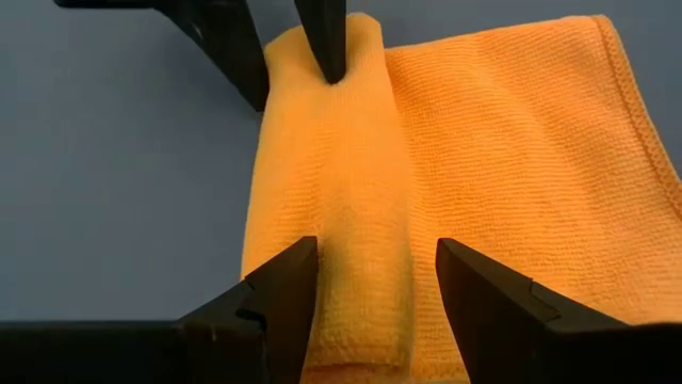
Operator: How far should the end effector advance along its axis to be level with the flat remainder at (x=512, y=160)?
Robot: 48 millimetres
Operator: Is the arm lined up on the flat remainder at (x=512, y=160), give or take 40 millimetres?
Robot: no
